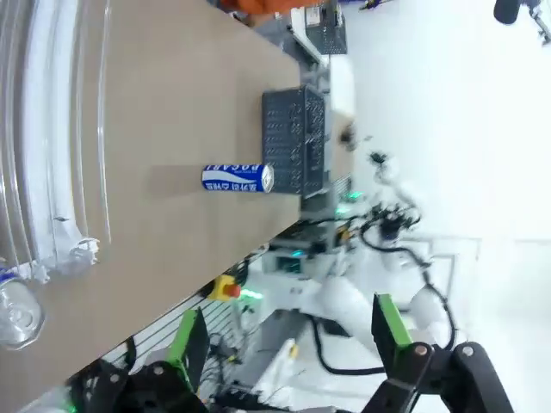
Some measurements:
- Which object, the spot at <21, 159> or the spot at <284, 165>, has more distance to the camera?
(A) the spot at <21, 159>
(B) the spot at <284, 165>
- B
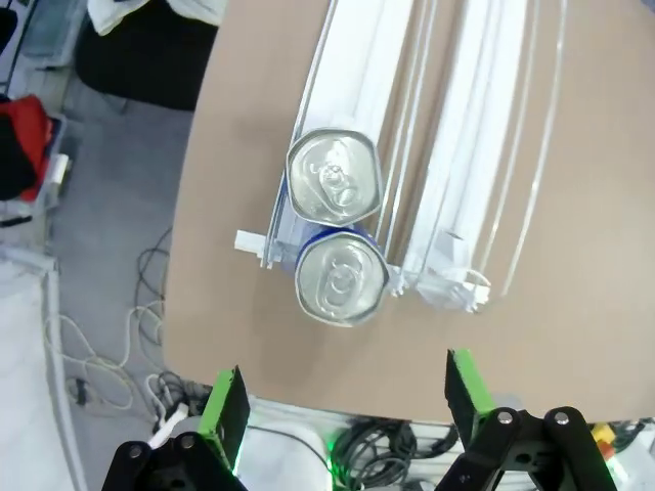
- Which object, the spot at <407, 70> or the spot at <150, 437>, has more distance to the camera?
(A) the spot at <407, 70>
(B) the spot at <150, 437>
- B
